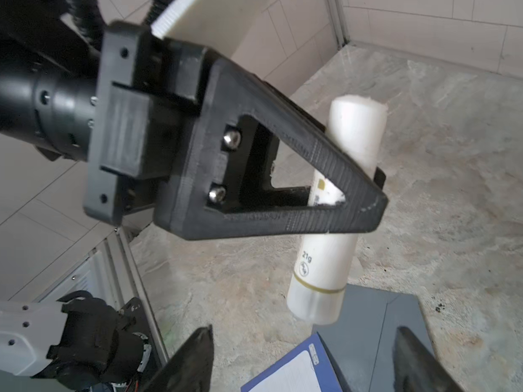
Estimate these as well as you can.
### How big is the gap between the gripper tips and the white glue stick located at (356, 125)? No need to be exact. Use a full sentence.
The straight-line distance between the gripper tips and the white glue stick located at (356, 125) is 0.08 metres.

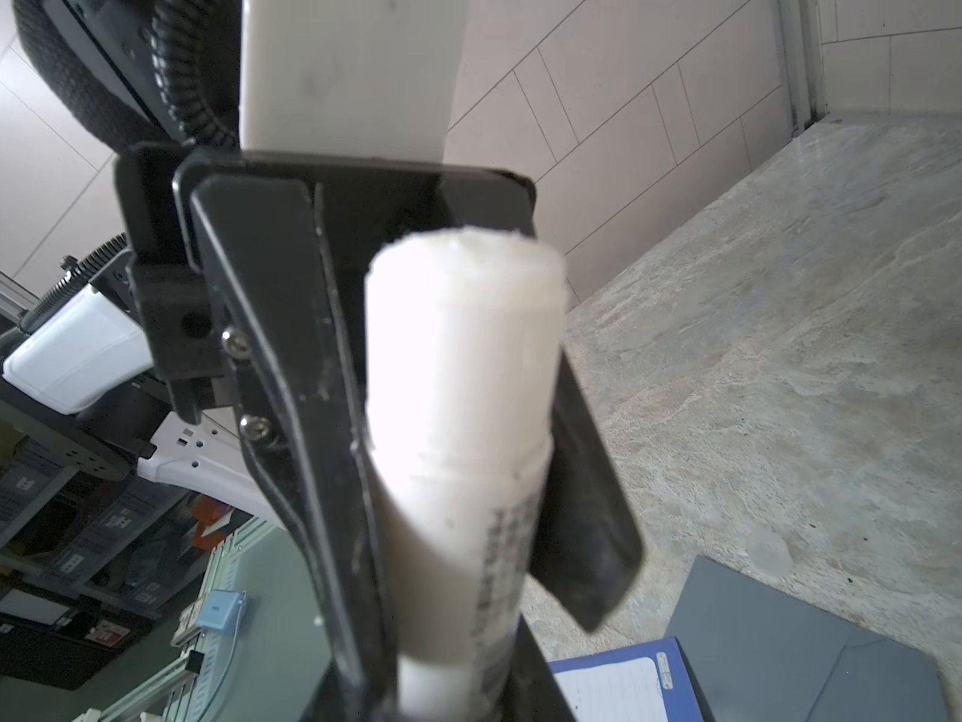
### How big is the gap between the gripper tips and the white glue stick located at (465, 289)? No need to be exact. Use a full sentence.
The straight-line distance between the gripper tips and the white glue stick located at (465, 289) is 0.08 metres.

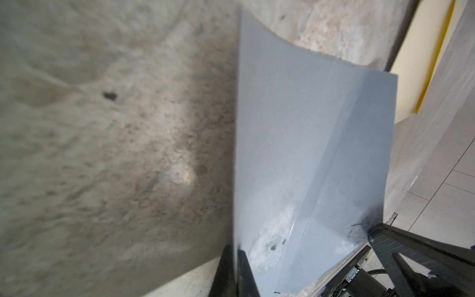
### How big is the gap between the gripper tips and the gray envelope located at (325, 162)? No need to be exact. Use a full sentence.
The straight-line distance between the gripper tips and the gray envelope located at (325, 162) is 0.08 metres.

